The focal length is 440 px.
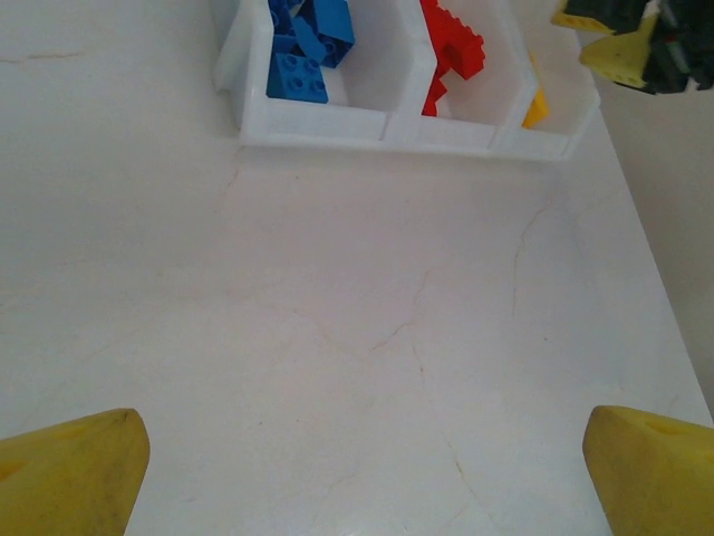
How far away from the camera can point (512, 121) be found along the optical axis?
373 mm

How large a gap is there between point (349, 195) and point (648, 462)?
0.277 m

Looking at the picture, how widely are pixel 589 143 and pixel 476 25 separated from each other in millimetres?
271

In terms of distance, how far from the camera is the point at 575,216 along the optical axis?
49.8 centimetres

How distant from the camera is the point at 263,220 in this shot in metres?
0.286

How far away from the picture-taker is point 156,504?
0.698ft

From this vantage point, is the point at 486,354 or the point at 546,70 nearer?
the point at 486,354

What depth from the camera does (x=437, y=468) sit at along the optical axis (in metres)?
0.307

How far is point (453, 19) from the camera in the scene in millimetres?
376

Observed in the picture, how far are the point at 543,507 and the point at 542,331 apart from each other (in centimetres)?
14.9

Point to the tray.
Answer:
(335,122)

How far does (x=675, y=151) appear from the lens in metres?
0.604

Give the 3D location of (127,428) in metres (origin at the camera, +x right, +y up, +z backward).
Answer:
(-0.047, -0.033, -0.089)

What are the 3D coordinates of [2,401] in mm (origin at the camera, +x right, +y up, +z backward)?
(-157, -59, -192)

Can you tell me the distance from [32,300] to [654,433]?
246 mm

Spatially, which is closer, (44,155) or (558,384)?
(44,155)

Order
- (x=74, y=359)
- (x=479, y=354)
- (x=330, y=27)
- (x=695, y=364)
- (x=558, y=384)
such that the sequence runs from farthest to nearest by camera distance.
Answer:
(x=695, y=364) → (x=558, y=384) → (x=479, y=354) → (x=330, y=27) → (x=74, y=359)

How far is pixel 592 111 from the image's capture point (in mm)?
433
